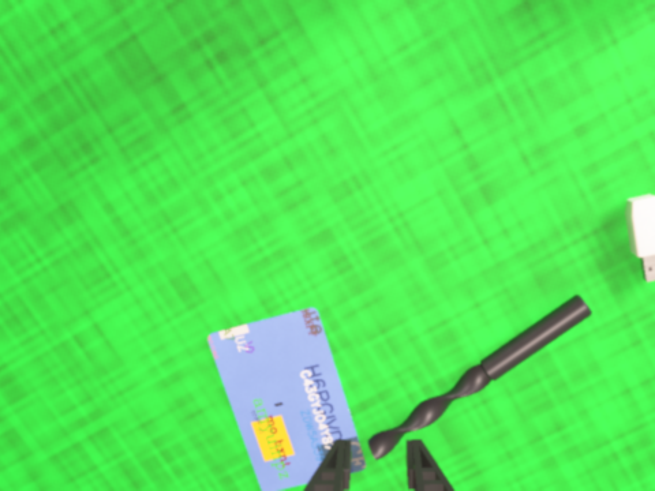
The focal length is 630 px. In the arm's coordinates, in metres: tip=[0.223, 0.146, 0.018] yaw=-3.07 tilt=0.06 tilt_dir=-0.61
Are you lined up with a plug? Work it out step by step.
Plug: at (647, 235)
Spot straight below the gripper: (389, 321)
Offset right in the image ≈ 0.109 m
Offset up in the image ≈ 0.043 m
Image right, in the arm's axes = (cos(yaw), sin(yaw)) = (cos(-3.07), sin(-3.07)) = (-0.997, -0.072)
Image up, in the arm's axes = (-sin(yaw), cos(yaw)) = (0.072, -0.997)
Move = offset right · image right + offset up · image up = 0.109 · (-0.997, -0.072) + 0.043 · (0.072, -0.997) = (-0.106, -0.051) m
New position = tip + move = (0.223, 0.146) + (-0.106, -0.051) = (0.117, 0.095) m
Distance to move = √((-0.106)² + (-0.051)²) = 0.118 m
Lined up (within 0.02 m)? 0.118 ≥ 0.02, so no
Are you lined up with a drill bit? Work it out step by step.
Drill bit: at (486, 371)
Spot straight below the gripper: (389, 321)
Offset right in the image ≈ 0.044 m
Offset up in the image ≈ -0.019 m
Image right, in the arm's axes = (cos(yaw), sin(yaw)) = (cos(-3.07), sin(-3.07)) = (-0.997, -0.072)
Image up, in the arm's axes = (-sin(yaw), cos(yaw)) = (0.072, -0.997)
Move = offset right · image right + offset up · image up = 0.044 · (-0.997, -0.072) + (-0.019) · (0.072, -0.997) = (-0.045, 0.016) m
New position = tip + move = (0.223, 0.146) + (-0.045, 0.016) = (0.178, 0.162) m
Distance to move = √((-0.045)² + 0.016²) = 0.048 m
Lined up (within 0.02 m)? 0.048 ≥ 0.02, so no
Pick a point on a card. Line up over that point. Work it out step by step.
Card: at (285, 396)
Spot straight below the gripper: (389, 321)
Offset right in the image ≈ -0.049 m
Offset up in the image ≈ -0.038 m
Image right, in the arm's axes = (cos(yaw), sin(yaw)) = (cos(-3.07), sin(-3.07)) = (-0.997, -0.072)
Image up, in the arm's axes = (-sin(yaw), cos(yaw)) = (0.072, -0.997)
Move = offset right · image right + offset up · image up = -0.049 · (-0.997, -0.072) + (-0.038) · (0.072, -0.997) = (0.046, 0.041) m
New position = tip + move = (0.223, 0.146) + (0.046, 0.041) = (0.269, 0.187) m
Distance to move = √(0.046² + 0.041²) = 0.062 m
Lined up already (within 0.02 m)? 0.062 ≥ 0.02, so no
